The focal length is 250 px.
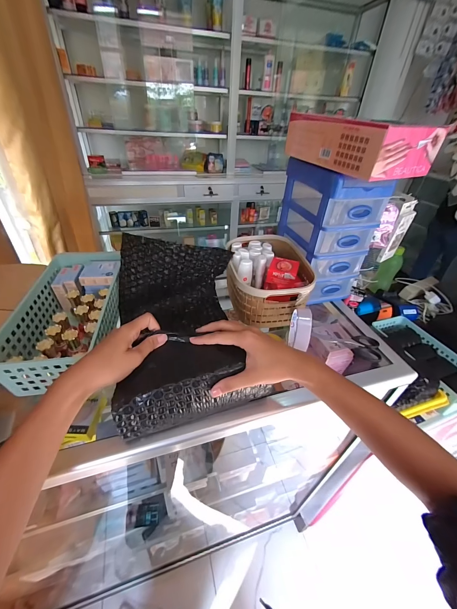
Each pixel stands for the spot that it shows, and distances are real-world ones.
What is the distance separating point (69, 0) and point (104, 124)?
46.5cm

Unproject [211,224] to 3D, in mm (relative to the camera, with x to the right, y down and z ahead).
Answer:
(-126, -582, 1847)

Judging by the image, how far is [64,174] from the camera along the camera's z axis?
1250 mm

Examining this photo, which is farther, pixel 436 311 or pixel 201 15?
pixel 201 15

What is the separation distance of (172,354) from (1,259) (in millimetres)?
663

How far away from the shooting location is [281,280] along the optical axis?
0.51m

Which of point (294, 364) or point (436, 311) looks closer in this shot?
point (294, 364)

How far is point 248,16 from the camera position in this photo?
1454 millimetres

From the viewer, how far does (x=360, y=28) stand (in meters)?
1.60

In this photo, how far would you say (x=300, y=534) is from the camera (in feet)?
3.43

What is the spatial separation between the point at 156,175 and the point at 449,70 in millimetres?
2158

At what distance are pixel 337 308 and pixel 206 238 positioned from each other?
152.5 centimetres

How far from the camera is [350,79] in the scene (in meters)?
1.73

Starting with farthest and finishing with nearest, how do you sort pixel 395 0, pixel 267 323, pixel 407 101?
pixel 407 101, pixel 395 0, pixel 267 323

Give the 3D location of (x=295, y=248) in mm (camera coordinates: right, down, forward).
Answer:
(149, -125, 563)

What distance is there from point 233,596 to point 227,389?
3.669ft

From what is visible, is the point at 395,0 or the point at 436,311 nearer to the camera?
the point at 436,311

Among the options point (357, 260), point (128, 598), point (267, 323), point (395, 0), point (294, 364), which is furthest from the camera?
point (395, 0)

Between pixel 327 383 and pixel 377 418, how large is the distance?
2.62 inches

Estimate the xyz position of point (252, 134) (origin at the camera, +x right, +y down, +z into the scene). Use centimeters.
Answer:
(16.7, -119.1, 177.5)

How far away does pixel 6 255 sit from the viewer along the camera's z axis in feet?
2.31

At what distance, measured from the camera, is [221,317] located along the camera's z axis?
0.52 metres

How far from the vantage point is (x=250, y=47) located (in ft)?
4.87
